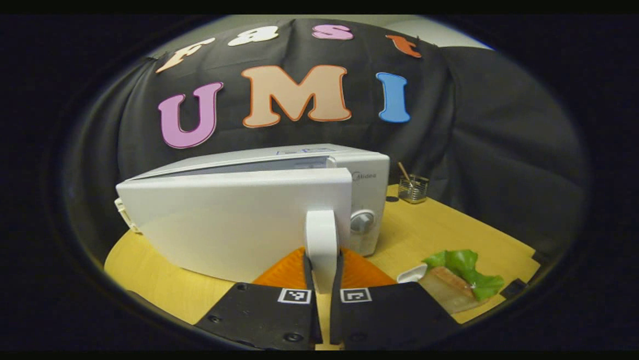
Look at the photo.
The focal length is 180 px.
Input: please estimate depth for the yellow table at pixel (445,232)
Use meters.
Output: 0.355 meters
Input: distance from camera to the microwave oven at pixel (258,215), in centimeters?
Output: 15.4 centimeters
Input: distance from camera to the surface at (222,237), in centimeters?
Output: 16.6 centimeters
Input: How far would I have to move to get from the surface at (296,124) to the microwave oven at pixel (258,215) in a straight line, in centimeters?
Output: 45.9 centimeters
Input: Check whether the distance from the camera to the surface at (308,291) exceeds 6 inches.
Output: No
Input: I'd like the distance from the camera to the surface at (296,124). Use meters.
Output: 0.542 meters
